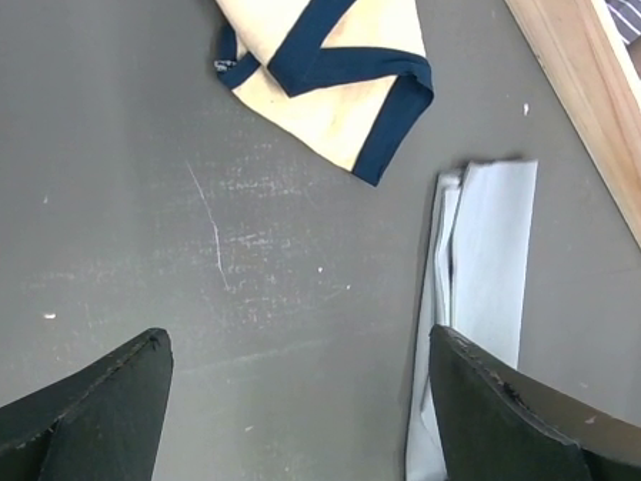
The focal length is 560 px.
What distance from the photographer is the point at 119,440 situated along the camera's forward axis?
10.3 cm

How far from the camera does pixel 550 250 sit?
1.220 feet

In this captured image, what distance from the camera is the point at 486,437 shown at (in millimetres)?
103

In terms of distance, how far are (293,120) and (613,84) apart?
6.82 inches

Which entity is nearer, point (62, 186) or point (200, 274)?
point (62, 186)

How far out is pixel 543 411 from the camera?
89mm

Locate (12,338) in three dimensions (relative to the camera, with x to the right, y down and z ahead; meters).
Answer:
(-0.128, 0.041, 0.223)

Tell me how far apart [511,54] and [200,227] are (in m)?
0.197

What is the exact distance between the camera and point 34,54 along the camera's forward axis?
204 mm

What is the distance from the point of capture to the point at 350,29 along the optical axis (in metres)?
0.247

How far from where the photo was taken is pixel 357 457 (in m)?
0.334

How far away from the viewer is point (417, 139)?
299 mm

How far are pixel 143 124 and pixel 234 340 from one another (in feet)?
0.366

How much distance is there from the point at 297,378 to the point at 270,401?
0.74 inches

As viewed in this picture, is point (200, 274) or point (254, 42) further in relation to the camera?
point (200, 274)

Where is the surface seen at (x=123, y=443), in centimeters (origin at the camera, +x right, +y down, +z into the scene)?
(-3.9, 4.0, 10.6)

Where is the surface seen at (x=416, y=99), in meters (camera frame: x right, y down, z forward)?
(0.047, -0.070, 0.284)

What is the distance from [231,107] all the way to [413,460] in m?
0.250

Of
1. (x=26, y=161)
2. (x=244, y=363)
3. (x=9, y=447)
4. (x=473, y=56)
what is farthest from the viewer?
(x=473, y=56)

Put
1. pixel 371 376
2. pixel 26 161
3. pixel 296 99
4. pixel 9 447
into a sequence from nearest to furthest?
pixel 9 447
pixel 26 161
pixel 296 99
pixel 371 376

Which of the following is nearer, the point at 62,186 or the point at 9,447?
the point at 9,447

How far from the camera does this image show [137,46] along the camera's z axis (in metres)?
0.221

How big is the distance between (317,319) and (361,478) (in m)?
0.119
